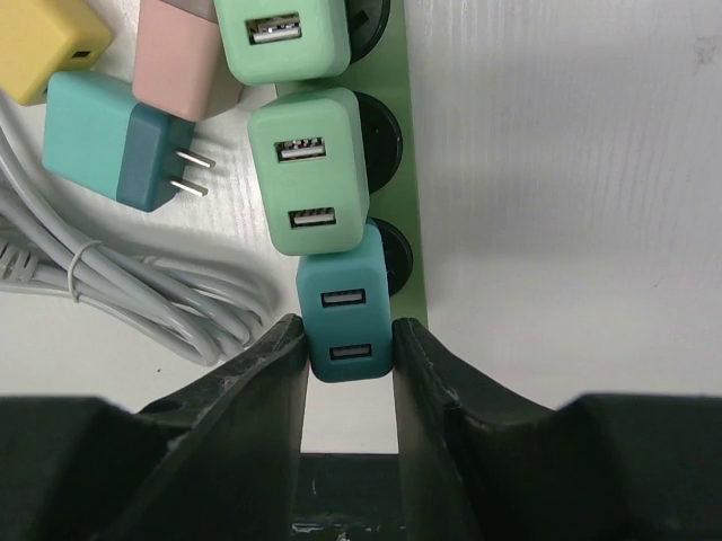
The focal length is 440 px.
Operator: What's the minimum gripper opening that fits around the teal-and-blue plug at [344, 299]?
Robot: Around 2.5 centimetres
Operator: Estimate how far the teal-and-blue plug at [344, 299] lies from the yellow plug at [49, 36] in the physical scene.
Robot: Around 13.6 centimetres
Operator: Would you say the teal plug at [108, 143] or the pink plug at [184, 78] is farther from the camera?
Robot: The teal plug
Operator: The yellow plug at [49, 36] vs the teal-and-blue plug at [344, 299], which is nearer the lens?
Robot: The teal-and-blue plug
